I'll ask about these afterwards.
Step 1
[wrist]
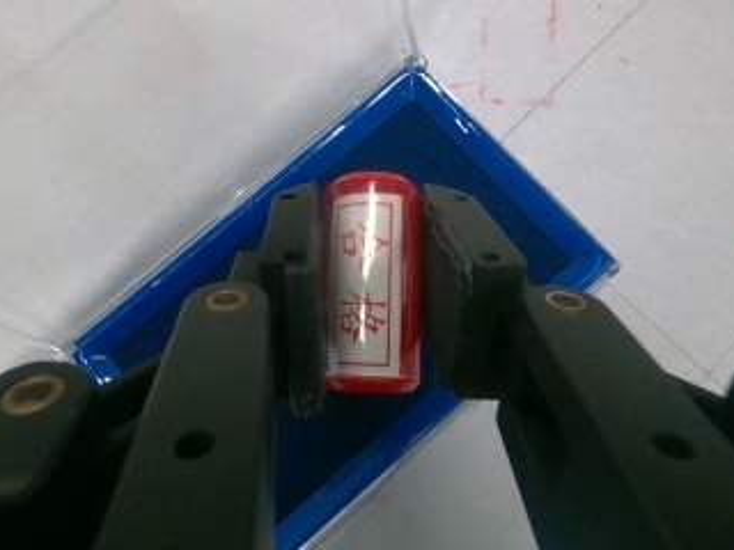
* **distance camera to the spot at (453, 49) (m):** 0.17
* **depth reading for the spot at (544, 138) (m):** 0.16
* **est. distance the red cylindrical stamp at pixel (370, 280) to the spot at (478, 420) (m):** 0.07
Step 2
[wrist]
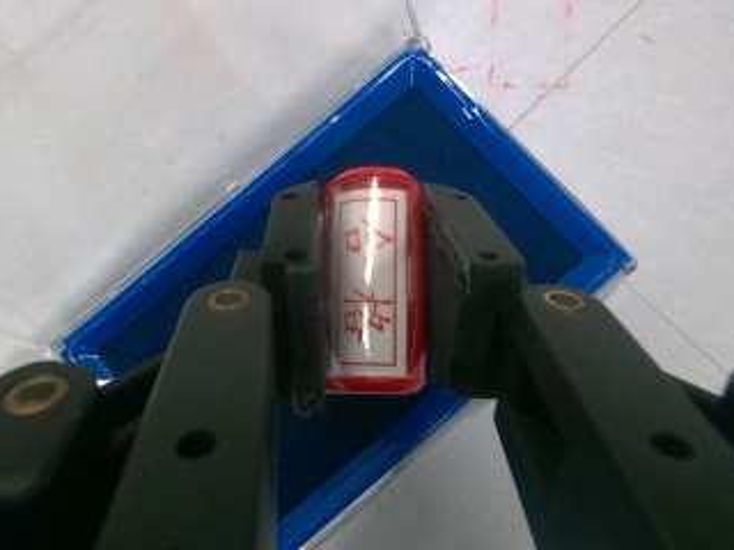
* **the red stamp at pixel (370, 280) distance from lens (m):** 0.10
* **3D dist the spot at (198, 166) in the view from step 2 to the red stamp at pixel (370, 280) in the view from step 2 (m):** 0.08
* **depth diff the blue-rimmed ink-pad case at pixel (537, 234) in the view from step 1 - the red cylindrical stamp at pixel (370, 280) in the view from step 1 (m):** 0.04
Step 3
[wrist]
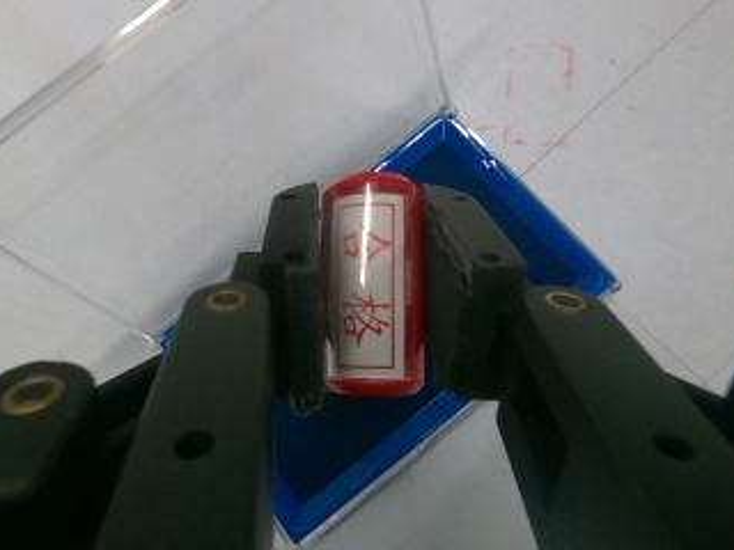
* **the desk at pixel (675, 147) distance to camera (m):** 0.19
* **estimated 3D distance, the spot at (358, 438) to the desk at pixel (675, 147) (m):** 0.15
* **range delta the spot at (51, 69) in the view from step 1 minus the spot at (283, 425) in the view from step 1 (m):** 0.03
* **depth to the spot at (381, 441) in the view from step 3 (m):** 0.16
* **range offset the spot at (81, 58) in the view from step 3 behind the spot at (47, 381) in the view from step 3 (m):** 0.15
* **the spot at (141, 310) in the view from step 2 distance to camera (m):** 0.13
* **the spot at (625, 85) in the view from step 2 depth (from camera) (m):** 0.15
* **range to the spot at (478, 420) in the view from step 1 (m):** 0.15
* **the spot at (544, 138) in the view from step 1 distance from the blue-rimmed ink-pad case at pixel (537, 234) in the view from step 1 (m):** 0.04
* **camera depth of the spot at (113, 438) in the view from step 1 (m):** 0.07
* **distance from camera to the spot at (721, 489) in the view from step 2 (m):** 0.05
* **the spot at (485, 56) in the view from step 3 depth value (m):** 0.20
